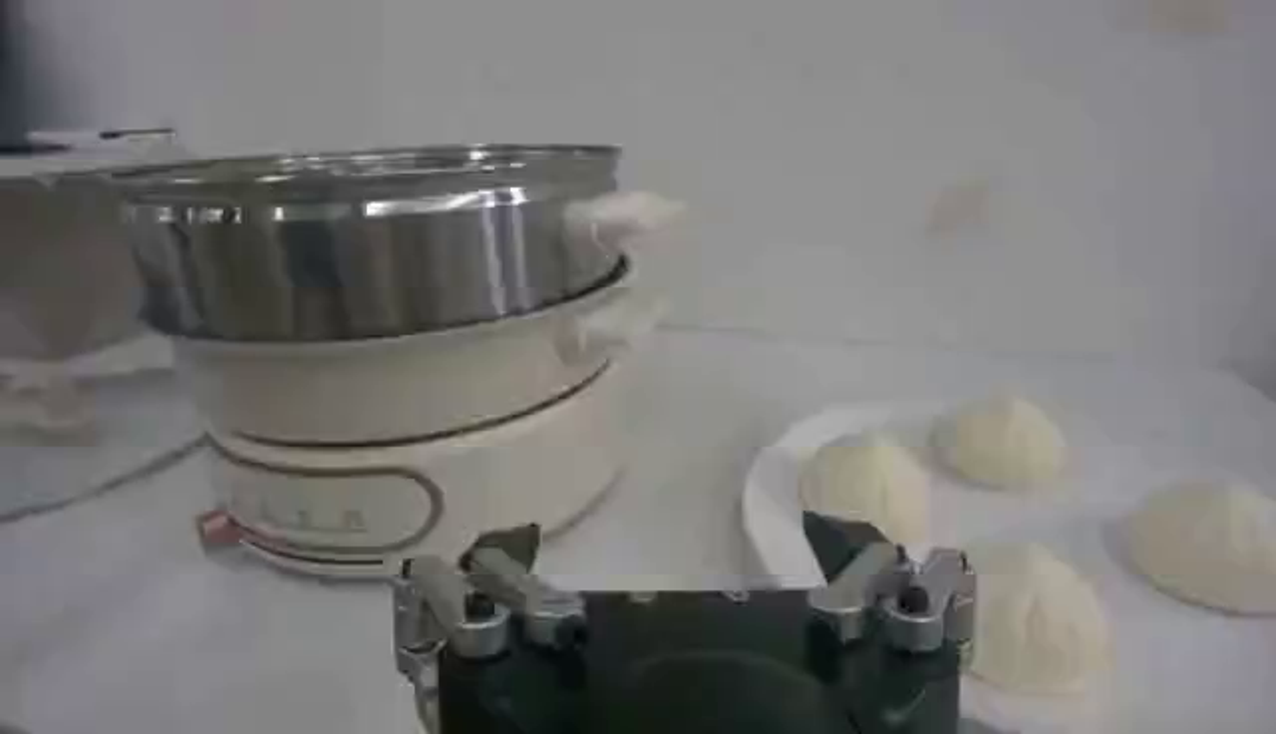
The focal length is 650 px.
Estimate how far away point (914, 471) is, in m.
0.408
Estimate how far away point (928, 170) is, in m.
0.651
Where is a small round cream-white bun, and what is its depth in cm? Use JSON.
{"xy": [866, 479], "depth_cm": 40.5}
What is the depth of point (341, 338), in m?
0.298
